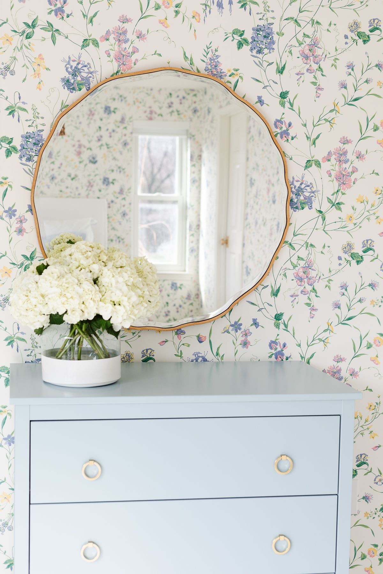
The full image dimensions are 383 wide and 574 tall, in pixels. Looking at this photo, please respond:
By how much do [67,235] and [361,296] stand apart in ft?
3.26

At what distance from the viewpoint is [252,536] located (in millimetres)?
1344

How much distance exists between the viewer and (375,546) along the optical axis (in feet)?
6.10

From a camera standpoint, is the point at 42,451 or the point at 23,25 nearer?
the point at 42,451

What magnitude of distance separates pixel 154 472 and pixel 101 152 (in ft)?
3.06

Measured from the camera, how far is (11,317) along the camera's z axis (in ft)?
5.24

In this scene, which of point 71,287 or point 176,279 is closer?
point 71,287

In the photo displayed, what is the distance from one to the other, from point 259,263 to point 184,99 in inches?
22.3

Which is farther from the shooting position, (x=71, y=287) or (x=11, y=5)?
(x=11, y=5)

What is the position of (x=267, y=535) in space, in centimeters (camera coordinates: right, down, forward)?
(20, 65, 135)

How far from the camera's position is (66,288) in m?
1.25

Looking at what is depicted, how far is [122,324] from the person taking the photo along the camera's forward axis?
4.27 ft

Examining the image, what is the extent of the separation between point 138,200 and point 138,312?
1.42 feet

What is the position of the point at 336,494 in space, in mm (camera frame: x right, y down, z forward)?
(389, 557, 1391)

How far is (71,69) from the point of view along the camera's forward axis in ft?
5.12

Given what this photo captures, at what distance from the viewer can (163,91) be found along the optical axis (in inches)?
63.0

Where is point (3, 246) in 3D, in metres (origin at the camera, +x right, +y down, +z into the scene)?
(-0.57, -0.12, 1.58)

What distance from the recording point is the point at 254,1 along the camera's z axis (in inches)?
64.3

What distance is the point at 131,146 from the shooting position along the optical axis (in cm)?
159

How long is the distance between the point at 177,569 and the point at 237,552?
0.53 ft

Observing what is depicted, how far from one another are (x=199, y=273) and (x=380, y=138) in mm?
766
